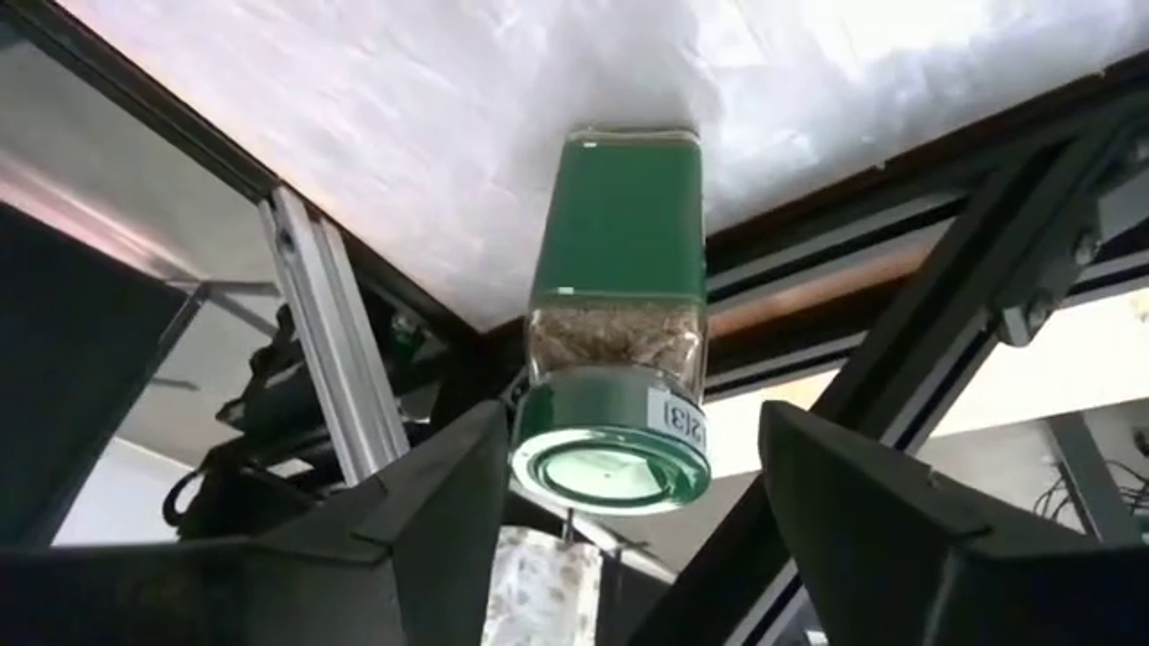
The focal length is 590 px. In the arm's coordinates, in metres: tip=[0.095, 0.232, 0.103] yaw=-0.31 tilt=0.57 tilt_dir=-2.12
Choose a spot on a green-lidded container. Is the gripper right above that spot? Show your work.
Green-lidded container: at (607, 454)
Going straight down, the gripper lands at: (647, 378)
Offset right in the picture ≈ -0.006 m
Offset up in the picture ≈ -0.014 m
Picture right, in the arm's axes = (cos(yaw), sin(yaw)) = (cos(-0.31), sin(-0.31)) = (0.952, -0.305)
Picture up, in the arm's axes = (-sin(yaw), cos(yaw)) = (0.305, 0.952)
Move = offset right × picture right + offset up × picture up = -0.006 × (0.952, -0.305) + (-0.014) × (0.305, 0.952) = (-0.010, -0.011) m
New position = tip + move = (0.095, 0.232) + (-0.010, -0.011) = (0.085, 0.221) m
Length of the move = √((-0.010)² + (-0.011)²) = 0.015 m
Lined up (within 0.02 m)? 0.015 < 0.02, so yes
